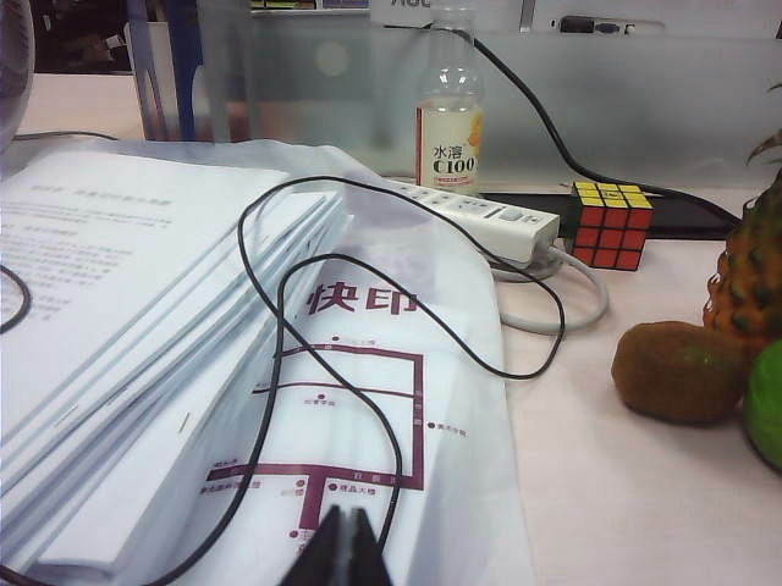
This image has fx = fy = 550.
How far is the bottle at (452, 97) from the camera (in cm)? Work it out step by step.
Actual size ≈ 5.7 cm
Opposite edges: (420, 97), (480, 97)
Apparent size = 480 - 420 = 60 px
Depth = focal length × actual size / apparent size = 550 × 5.7 / 60 = 52.2 cm
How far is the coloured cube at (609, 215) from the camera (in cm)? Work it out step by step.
Actual size ≈ 7.6 cm
Opposite edges: (604, 268), (612, 184)
Apparent size = √((612 - 604)² + (268 - 184)²) = 84 px
Depth = focal length × actual size / apparent size = 550 × 7.6 / 84 = 49.8 cm
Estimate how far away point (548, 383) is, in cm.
35.5
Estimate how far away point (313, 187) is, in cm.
42.4
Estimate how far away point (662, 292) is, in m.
0.457
